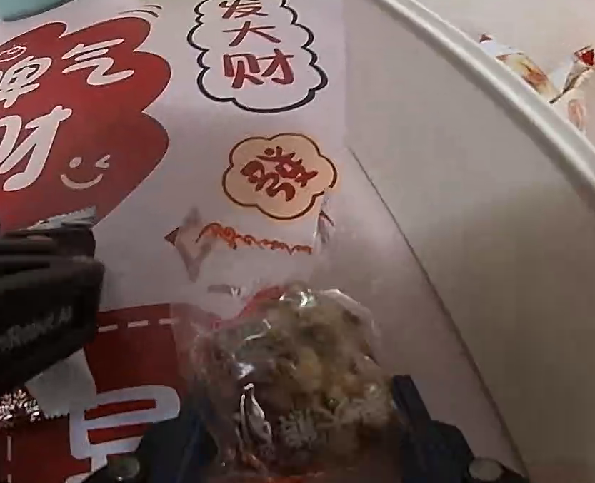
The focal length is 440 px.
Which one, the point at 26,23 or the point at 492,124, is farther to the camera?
the point at 26,23

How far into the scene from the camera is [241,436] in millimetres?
95

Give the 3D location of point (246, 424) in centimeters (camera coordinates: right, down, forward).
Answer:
(-1.2, 4.3, 9.6)

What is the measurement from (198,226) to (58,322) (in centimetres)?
10.3

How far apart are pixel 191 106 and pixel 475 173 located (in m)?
0.17

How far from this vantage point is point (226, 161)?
194 mm

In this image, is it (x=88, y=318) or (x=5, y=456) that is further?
(x=5, y=456)

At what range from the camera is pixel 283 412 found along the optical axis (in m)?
0.10

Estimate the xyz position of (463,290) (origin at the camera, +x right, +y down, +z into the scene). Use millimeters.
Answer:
(52, 15, 129)

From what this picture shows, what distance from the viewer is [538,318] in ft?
0.30

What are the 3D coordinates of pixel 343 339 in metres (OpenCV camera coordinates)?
(0.011, 0.024, 0.107)

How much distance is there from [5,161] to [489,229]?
0.23 meters

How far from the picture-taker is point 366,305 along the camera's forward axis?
0.15 metres

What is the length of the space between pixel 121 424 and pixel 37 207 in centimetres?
11.3

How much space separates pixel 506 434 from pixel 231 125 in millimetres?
181

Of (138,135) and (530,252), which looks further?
(138,135)

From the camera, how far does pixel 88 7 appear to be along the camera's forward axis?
35.3 centimetres

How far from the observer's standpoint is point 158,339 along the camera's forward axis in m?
0.14

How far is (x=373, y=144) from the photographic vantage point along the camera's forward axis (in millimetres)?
168

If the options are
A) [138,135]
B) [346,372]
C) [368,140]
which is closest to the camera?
[346,372]

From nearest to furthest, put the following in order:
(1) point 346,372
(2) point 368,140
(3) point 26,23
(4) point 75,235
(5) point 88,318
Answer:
(5) point 88,318, (1) point 346,372, (4) point 75,235, (2) point 368,140, (3) point 26,23

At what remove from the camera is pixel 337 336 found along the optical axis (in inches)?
4.23

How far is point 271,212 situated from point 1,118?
0.20 meters
